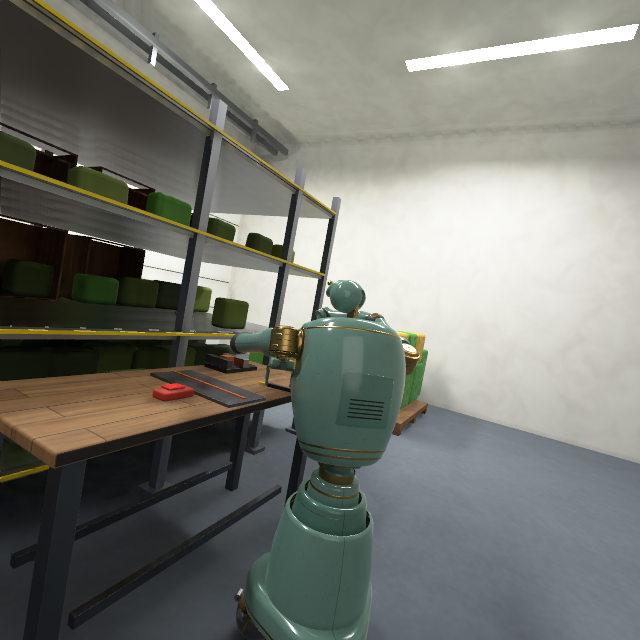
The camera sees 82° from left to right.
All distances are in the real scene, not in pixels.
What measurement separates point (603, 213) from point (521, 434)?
315.0 centimetres

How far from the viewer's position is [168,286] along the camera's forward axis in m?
3.51

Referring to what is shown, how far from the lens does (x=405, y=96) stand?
5072 mm

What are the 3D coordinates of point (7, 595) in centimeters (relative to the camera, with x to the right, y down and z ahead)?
(-113.3, 99.9, 132.3)

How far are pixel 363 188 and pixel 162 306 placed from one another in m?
4.37

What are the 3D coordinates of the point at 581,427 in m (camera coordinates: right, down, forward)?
(3.482, 1.431, 4.859)

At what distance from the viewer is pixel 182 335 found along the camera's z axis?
80.52 inches

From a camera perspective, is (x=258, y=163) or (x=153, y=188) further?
(x=153, y=188)

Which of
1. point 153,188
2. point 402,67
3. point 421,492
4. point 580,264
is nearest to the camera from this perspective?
point 421,492

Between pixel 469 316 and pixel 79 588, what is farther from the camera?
pixel 469 316

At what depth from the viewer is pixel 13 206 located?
6.870 ft

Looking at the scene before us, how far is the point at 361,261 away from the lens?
644.2 centimetres

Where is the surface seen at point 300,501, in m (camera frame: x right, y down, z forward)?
(-0.066, 0.610, 1.227)

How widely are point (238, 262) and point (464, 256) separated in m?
3.85

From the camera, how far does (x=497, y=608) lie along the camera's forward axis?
1.69m

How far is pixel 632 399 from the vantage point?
4.63 meters

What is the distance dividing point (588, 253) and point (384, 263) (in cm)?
284.3

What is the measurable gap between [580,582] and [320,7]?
5.24 m

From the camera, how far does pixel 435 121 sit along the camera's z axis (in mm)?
5557

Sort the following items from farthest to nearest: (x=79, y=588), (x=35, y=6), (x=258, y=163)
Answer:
(x=258, y=163)
(x=79, y=588)
(x=35, y=6)

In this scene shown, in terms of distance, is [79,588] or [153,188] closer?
[79,588]

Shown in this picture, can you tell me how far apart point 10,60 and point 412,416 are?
14.339 feet

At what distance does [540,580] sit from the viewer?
195.0 cm
